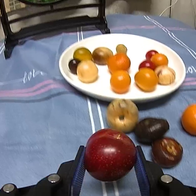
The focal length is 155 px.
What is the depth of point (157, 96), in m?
0.219
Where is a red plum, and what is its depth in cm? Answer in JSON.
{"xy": [110, 154], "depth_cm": 9.5}
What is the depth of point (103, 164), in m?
0.094
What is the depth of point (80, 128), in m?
0.217
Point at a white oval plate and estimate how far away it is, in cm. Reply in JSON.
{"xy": [174, 86], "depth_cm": 23.2}
